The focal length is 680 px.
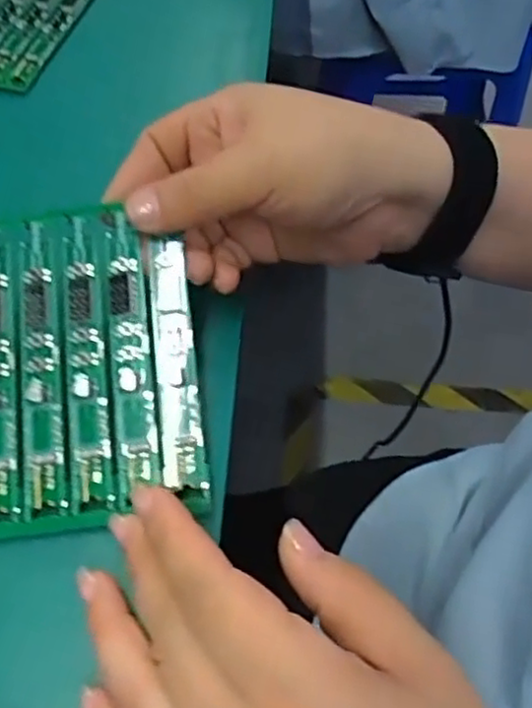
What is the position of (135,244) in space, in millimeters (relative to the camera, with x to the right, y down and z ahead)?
(-51, -45, 263)

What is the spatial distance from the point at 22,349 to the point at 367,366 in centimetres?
89.6

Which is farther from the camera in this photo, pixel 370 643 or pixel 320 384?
pixel 320 384

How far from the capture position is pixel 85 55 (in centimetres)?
66.8

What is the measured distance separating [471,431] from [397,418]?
0.371ft

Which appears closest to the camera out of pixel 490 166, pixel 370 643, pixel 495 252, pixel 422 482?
pixel 370 643

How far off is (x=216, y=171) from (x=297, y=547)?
132 millimetres

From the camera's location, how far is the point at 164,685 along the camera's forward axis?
0.202 metres

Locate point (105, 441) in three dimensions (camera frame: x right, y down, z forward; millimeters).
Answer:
(-58, 30, 249)

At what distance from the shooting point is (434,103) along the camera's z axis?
1347mm

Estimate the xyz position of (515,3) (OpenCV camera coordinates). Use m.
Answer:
(0.310, -0.440, 0.804)

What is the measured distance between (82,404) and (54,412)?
0.010 meters

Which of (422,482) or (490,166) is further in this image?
(422,482)

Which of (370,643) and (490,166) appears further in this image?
(490,166)

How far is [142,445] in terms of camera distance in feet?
0.815

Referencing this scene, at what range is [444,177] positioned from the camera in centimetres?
25.2

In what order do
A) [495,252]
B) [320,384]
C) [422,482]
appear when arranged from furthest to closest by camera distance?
[320,384] → [422,482] → [495,252]

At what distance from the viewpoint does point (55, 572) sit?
0.250 metres

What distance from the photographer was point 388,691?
0.596 feet

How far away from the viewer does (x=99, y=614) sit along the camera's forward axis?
0.221 m

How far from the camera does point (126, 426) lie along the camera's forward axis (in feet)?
0.820

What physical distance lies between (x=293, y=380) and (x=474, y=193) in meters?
0.715
